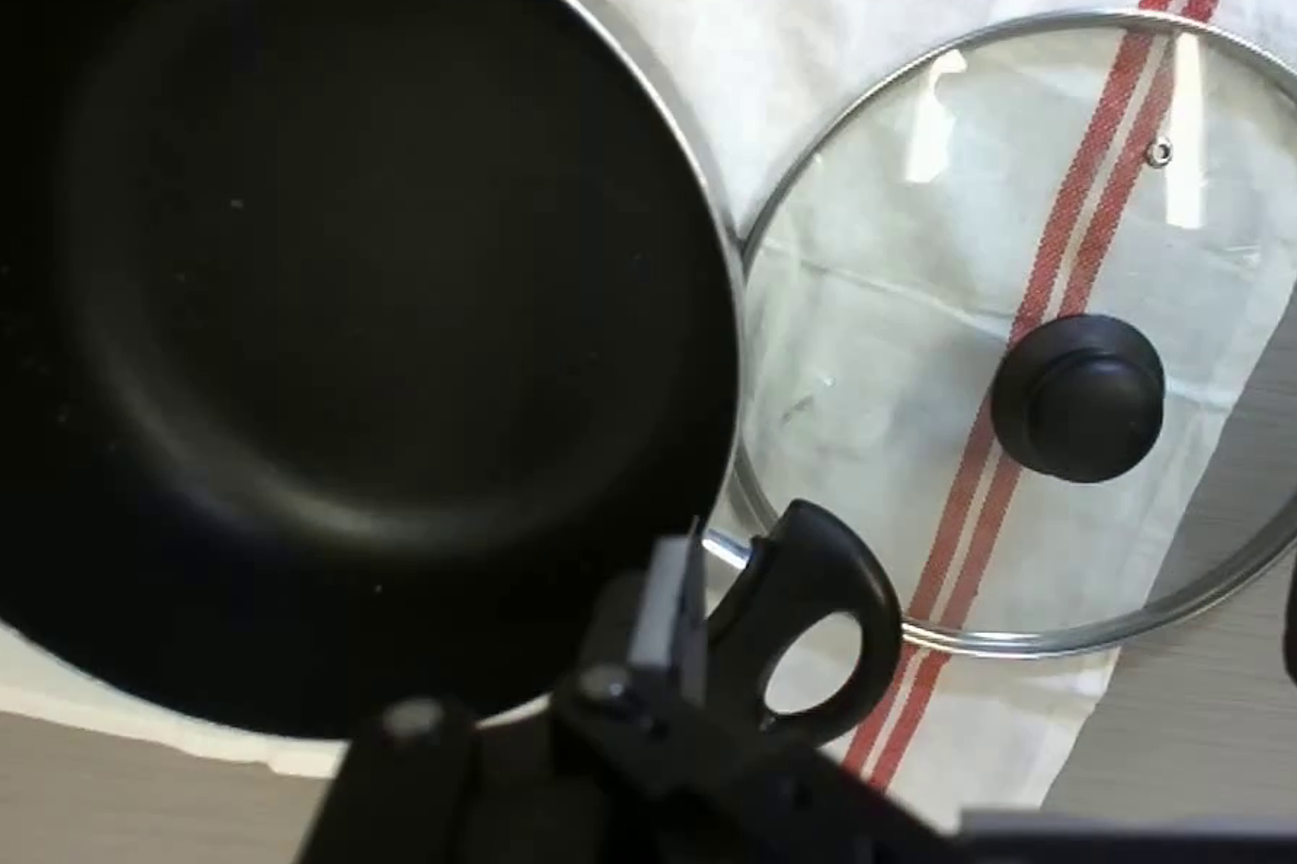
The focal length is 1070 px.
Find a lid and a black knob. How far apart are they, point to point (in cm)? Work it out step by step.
Lid: at (1076, 255), depth ≈ 38.8 cm
Black knob: at (1076, 389), depth ≈ 35.6 cm
Difference across the image ≈ 5.1 cm
Depth difference = 38.8 - 35.6 = 3.2 cm
Total distance = sqrt(difference across the image^2 + depth difference^2) = sqrt(5.1^2 + 3.2^2) = 6.0 cm
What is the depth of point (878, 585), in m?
0.32
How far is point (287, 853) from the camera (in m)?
0.50
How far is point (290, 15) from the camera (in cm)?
34.7
